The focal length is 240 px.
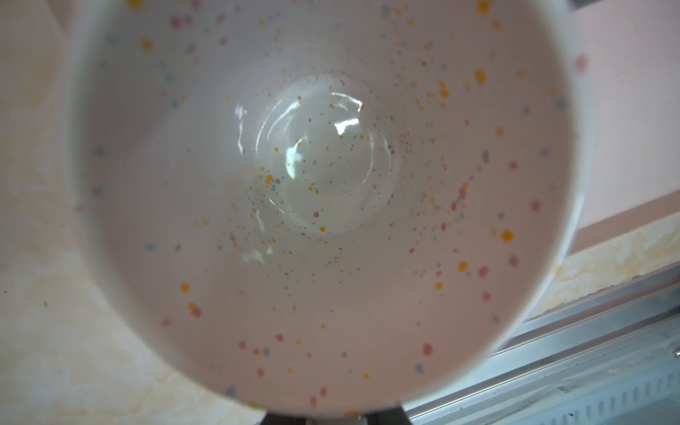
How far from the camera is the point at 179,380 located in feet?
0.522

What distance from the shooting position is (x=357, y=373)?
62 millimetres

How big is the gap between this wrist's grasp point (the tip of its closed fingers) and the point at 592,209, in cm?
18.9

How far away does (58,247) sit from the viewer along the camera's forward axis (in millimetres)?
132

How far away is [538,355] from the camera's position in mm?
189

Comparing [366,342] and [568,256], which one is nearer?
[366,342]

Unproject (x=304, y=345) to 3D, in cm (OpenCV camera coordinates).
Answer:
(-0.9, 3.8, 7.0)

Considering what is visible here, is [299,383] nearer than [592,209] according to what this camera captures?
Yes

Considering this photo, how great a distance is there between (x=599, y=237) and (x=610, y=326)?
0.084 m

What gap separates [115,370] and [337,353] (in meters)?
0.176

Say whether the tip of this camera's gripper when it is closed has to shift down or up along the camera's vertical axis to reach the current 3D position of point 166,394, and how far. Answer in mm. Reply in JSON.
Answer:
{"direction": "down", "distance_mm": 67}

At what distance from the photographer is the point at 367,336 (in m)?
0.071

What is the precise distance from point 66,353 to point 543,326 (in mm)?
328

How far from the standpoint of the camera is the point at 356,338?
0.235ft

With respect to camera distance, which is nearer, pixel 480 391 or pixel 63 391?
pixel 63 391

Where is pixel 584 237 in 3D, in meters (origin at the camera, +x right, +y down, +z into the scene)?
(0.167, 0.018, 0.160)

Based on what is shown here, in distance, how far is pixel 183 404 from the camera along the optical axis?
164 mm

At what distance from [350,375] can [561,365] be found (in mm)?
235

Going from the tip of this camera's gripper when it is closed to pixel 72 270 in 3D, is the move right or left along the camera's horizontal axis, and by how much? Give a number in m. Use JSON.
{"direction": "left", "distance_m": 0.149}

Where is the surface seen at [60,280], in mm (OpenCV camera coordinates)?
(-157, 39, 136)

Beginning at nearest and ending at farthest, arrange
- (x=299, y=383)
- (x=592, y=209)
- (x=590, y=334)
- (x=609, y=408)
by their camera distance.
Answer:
(x=299, y=383)
(x=592, y=209)
(x=590, y=334)
(x=609, y=408)

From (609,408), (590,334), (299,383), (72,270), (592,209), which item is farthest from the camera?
(609,408)

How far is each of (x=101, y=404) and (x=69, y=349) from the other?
4.3 cm

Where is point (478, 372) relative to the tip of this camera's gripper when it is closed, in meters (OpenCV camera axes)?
(0.114, 0.069, 0.093)

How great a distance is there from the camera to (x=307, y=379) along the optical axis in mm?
61

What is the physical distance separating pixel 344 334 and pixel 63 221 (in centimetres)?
16.3

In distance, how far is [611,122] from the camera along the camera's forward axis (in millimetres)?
144
